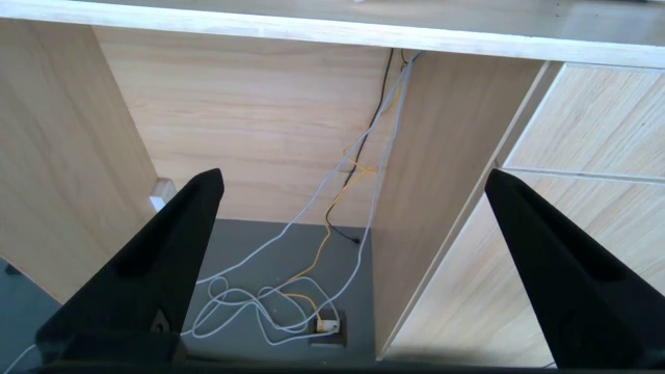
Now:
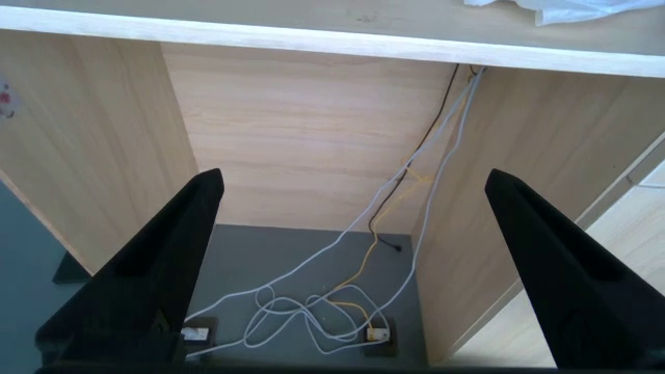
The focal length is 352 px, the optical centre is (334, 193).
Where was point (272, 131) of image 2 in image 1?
[218, 121]
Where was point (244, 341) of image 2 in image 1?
[193, 331]
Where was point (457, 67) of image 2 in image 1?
[391, 56]
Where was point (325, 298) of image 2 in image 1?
[278, 290]
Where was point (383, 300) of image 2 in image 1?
[334, 292]
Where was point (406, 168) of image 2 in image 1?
[354, 160]
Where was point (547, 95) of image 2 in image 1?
[453, 81]
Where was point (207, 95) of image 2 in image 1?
[148, 84]
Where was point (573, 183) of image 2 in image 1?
[462, 169]
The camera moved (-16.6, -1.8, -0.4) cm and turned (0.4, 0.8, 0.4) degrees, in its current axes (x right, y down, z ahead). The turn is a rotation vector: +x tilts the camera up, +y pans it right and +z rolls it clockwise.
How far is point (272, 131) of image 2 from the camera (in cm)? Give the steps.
Match in image 1: (218, 121)
Lens distortion: small
Corrected for the turn = (218, 121) rotated by (-0.4, -0.8, -0.4) degrees = (212, 124)
Shift in x = 212 - 272 = -60 px
Pixels from centre = 212 - 334 = -122 px
Depth = (focal length * move right - pixels from centre * move ahead) / shift = (352 * (-16.6) - (-122) * (-0.4)) / (-60) = (-5843.2 - 48.8) / (-60) = -5892 / (-60) = 98.2 cm
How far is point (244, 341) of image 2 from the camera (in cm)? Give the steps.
Match in image 1: (193, 331)
Lens distortion: small
Corrected for the turn = (193, 331) rotated by (-0.4, -0.8, -0.4) degrees = (188, 336)
Shift in x = 188 - 244 = -56 px
Pixels from centre = 188 - 334 = -146 px
Depth = (focal length * move right - pixels from centre * move ahead) / shift = (352 * (-16.6) - (-146) * (-0.4)) / (-56) = (-5843.2 - 58.4) / (-56) = -5901.6 / (-56) = 105.4 cm
